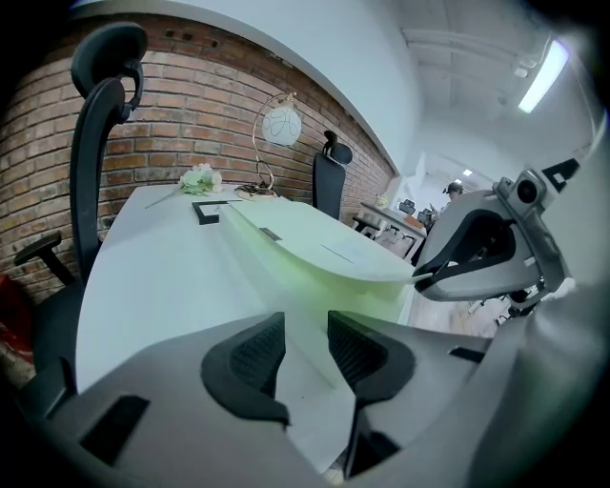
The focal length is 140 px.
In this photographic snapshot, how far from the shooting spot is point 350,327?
0.241 ft

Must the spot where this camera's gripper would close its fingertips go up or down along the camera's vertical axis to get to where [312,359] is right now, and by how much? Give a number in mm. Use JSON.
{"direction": "down", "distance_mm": 55}

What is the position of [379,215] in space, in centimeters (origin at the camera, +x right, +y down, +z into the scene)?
(81.5, -31.4, 144.8)

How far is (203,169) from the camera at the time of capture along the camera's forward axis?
1.335 ft

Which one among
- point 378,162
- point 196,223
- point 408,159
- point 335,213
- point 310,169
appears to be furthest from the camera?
point 408,159

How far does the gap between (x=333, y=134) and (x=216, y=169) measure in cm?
64.1

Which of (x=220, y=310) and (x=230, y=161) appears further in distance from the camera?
(x=230, y=161)

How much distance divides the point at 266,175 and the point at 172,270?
2.429ft

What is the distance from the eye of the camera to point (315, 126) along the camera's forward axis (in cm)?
77.2

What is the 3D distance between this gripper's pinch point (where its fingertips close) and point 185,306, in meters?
0.146

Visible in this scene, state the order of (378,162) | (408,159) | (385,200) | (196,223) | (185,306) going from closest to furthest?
(185,306)
(196,223)
(385,200)
(378,162)
(408,159)

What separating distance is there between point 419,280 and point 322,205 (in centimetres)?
81.8

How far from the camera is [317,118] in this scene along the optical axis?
74.8 cm

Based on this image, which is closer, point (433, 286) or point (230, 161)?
point (433, 286)

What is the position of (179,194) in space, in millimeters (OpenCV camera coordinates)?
(-402, -161, 365)

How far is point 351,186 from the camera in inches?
57.48

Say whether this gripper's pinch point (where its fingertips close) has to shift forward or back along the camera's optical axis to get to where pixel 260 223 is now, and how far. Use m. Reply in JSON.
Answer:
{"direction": "forward", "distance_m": 0.091}

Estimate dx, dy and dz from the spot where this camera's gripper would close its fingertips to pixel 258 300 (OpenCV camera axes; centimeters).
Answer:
(-6.5, 1.6, 5.9)

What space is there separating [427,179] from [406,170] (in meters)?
2.627

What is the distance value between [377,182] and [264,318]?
237.3cm

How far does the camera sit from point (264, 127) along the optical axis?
375 mm

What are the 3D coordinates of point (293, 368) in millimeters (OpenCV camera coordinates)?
(-11, 120, 114)

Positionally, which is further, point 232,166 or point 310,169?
point 310,169

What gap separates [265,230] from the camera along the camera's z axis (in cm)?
18.7

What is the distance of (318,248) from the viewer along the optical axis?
191 millimetres

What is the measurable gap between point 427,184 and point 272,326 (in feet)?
18.366

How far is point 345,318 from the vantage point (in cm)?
8.4
